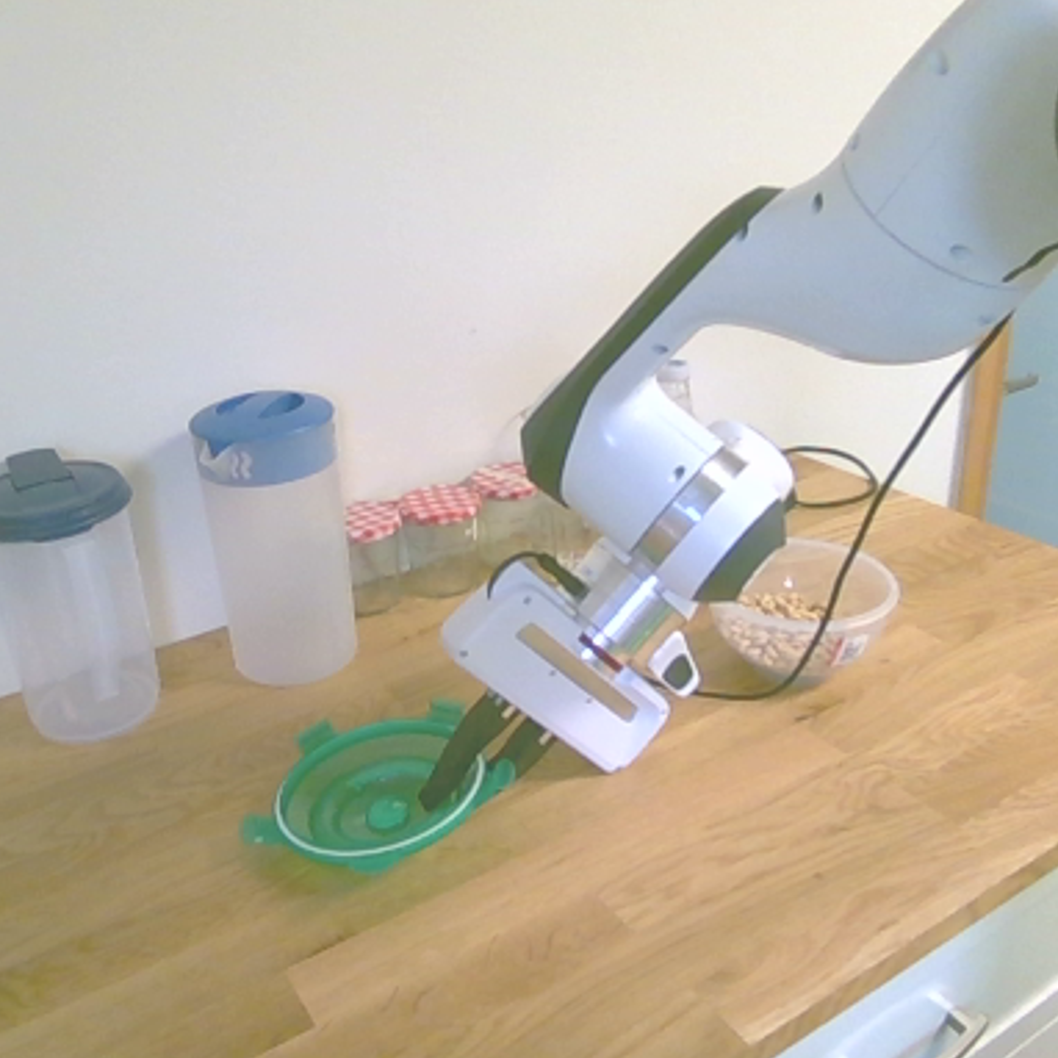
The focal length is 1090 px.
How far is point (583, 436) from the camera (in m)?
0.679
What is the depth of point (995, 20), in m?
0.429
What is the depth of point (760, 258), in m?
0.541
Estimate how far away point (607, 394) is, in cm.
66.1
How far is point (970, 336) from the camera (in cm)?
50.6
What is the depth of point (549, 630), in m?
0.760
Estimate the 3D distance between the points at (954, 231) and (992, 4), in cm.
8.7
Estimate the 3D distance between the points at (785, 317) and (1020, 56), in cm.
15.3
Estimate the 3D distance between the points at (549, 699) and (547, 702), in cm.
0.3
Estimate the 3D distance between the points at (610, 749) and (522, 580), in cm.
16.8
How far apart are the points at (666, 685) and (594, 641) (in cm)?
7.3
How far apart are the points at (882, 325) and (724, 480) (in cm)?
17.7
